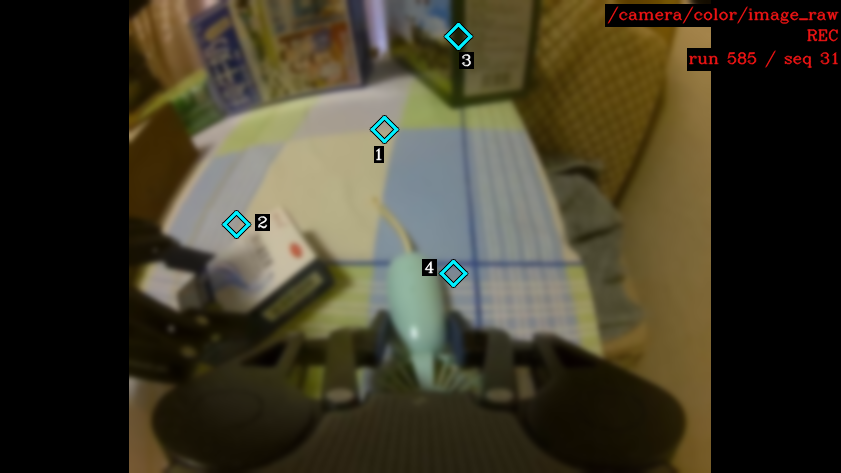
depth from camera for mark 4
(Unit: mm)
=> From the lens, mark 4 is about 197 mm away.
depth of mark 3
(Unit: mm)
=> From the viewpoint of this photo, mark 3 is 227 mm away.
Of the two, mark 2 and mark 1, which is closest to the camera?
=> In this photo, of mark 2 and mark 1, the one closer to the camera is mark 2.
